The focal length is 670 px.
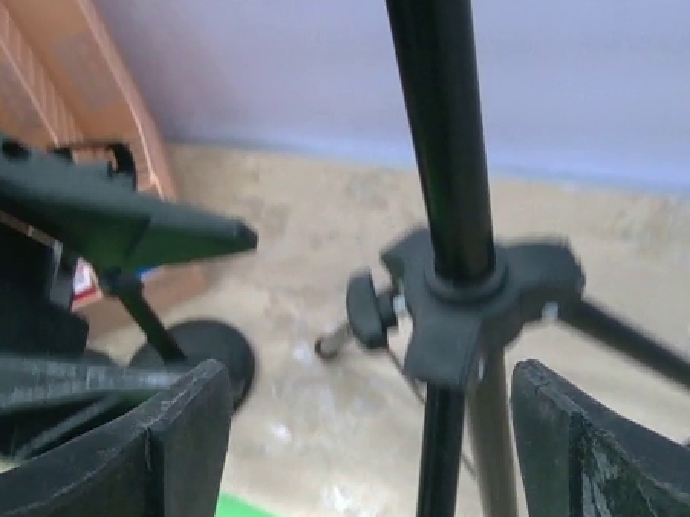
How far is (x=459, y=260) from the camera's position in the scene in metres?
0.20

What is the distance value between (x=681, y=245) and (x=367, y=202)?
0.938 ft

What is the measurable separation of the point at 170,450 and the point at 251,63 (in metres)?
0.67

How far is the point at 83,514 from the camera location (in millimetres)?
75

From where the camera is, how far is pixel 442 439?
0.675ft

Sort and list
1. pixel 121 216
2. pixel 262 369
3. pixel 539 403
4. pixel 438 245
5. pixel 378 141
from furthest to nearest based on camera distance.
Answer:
1. pixel 378 141
2. pixel 262 369
3. pixel 121 216
4. pixel 438 245
5. pixel 539 403

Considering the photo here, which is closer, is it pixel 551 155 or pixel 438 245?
pixel 438 245

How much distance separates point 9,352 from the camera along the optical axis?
0.23 metres

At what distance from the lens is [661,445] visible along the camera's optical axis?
0.09 m

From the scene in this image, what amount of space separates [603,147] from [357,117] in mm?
251

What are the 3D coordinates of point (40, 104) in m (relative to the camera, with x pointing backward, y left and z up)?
(-0.675, 0.297, 0.149)

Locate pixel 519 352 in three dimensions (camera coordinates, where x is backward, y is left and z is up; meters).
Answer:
(-0.494, -0.132, -0.071)

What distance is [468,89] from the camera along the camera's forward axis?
162 mm

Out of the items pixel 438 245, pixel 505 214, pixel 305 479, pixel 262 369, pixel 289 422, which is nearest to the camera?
pixel 438 245

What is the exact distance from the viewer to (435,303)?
20.6 centimetres

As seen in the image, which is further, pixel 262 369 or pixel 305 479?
pixel 262 369

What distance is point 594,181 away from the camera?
61.2cm

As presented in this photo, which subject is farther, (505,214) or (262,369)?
(505,214)

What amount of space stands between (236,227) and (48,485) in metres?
0.16

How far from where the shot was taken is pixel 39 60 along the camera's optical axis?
73.7 cm

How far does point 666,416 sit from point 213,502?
1.281 feet

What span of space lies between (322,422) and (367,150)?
0.34 meters

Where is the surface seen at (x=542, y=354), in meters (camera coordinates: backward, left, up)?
(-0.490, -0.149, -0.072)
